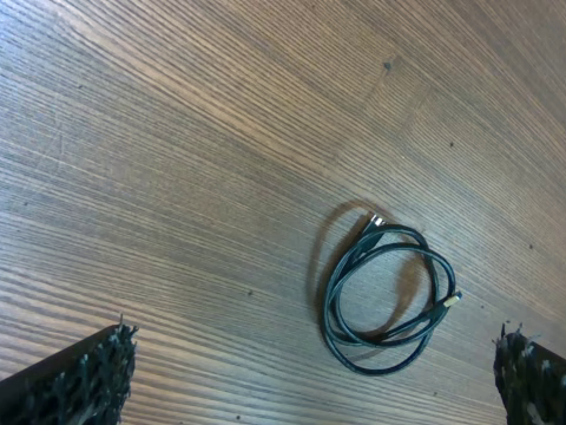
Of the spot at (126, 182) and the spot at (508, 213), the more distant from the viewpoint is the spot at (508, 213).
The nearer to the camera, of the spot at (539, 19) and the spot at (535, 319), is the spot at (539, 19).
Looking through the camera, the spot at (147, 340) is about 10.1 inches away.
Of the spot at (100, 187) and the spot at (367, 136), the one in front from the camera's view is the spot at (100, 187).
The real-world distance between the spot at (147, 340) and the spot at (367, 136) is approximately 7.8 inches.
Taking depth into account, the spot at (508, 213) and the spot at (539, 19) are 6.2 inches apart.
